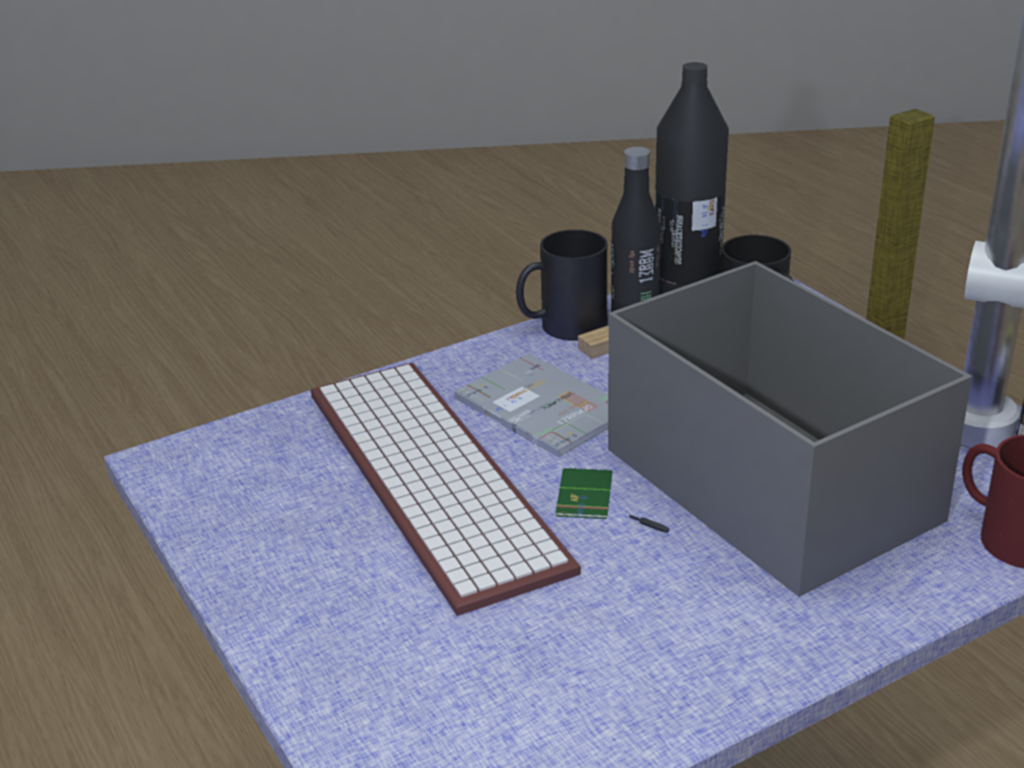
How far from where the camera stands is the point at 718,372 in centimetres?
151.6

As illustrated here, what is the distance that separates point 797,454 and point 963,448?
352 millimetres

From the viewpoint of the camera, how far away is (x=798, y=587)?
4.117 ft

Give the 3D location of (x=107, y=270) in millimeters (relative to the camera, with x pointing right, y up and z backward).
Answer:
(-1162, 326, -3876)

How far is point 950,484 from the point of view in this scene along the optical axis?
4.336 feet

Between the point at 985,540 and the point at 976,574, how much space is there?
0.045m

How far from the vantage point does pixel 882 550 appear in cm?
130.5

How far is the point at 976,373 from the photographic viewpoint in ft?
4.677

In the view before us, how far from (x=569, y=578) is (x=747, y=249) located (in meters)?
0.606

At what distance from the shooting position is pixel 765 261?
1719mm

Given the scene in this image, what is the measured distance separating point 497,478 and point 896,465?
1.325 ft

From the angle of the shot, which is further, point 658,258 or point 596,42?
point 596,42

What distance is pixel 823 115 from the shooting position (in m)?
4.597

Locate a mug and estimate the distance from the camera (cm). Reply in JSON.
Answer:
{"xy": [570, 284], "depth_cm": 164.1}

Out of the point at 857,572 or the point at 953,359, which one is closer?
the point at 857,572

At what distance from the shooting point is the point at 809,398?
4.807 feet

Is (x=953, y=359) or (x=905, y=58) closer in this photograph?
(x=953, y=359)

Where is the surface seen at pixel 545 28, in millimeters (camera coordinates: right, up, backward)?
(109, 1157, -4390)
